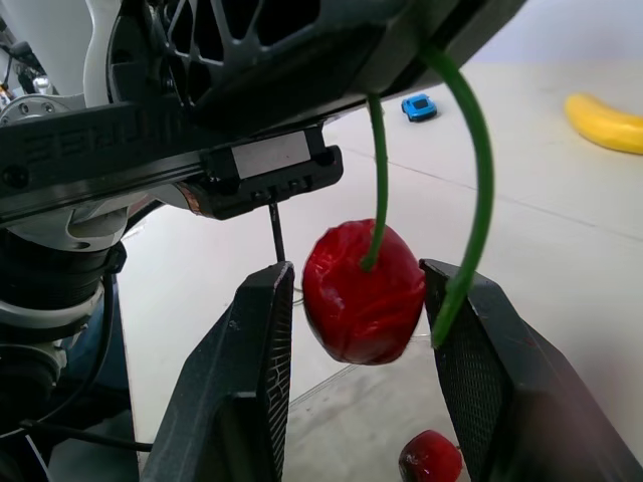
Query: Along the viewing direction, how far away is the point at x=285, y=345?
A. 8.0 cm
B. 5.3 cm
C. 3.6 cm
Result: A.
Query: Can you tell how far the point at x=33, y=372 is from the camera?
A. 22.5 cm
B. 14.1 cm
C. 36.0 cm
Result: A.
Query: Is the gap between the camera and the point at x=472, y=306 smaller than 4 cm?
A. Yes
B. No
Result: B.
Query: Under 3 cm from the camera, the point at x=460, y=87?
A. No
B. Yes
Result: A.
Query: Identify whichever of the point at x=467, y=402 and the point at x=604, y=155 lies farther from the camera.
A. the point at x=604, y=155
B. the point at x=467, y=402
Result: A.
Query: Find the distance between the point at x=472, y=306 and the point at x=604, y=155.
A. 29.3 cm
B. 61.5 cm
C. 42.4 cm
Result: C.
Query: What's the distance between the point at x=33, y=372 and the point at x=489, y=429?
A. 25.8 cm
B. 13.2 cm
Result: A.
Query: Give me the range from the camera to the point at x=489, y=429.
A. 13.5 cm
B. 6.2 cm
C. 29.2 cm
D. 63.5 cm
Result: B.
